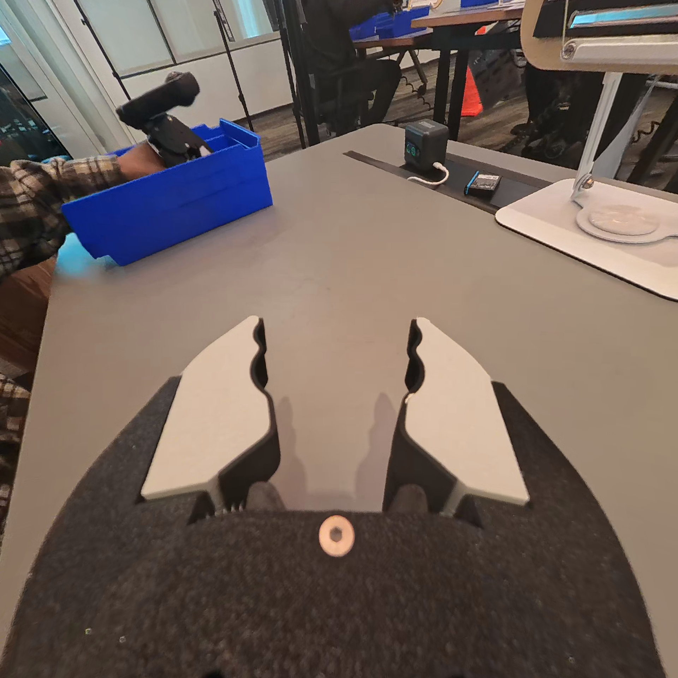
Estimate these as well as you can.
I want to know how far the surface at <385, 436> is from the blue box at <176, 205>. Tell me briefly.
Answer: They're about 44.0 cm apart.
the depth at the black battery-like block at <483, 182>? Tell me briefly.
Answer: About 42.6 cm.
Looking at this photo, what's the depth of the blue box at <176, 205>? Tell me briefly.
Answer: Somewhere near 42.3 cm.
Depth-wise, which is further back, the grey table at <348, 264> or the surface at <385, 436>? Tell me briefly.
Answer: The grey table at <348, 264> is deeper.
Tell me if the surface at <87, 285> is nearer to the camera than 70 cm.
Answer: yes
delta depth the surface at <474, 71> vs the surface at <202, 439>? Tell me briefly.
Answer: Around 201.4 cm deeper.
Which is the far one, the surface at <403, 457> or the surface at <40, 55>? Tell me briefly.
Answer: My answer is the surface at <40, 55>.
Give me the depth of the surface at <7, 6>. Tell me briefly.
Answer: The camera is 267.3 cm from the surface at <7, 6>.
